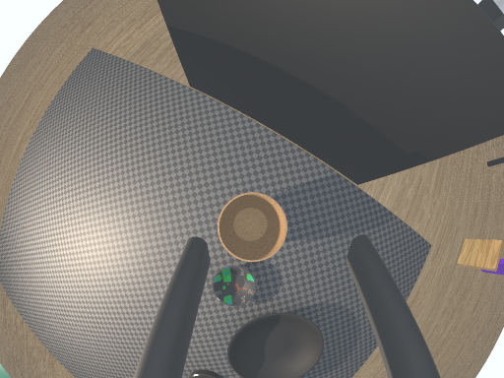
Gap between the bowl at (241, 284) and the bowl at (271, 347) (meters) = 0.033
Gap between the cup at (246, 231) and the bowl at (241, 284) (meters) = 0.036
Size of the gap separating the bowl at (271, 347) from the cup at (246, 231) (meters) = 0.123
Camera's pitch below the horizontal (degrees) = 82
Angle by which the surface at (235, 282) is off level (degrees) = 0
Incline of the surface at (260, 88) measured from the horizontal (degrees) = 90
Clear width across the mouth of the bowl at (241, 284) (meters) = 0.077
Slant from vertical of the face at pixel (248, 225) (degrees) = 90
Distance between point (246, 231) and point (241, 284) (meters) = 0.107
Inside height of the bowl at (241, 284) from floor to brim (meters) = 0.027
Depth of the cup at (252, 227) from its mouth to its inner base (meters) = 0.111
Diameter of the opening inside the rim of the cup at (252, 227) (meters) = 0.093
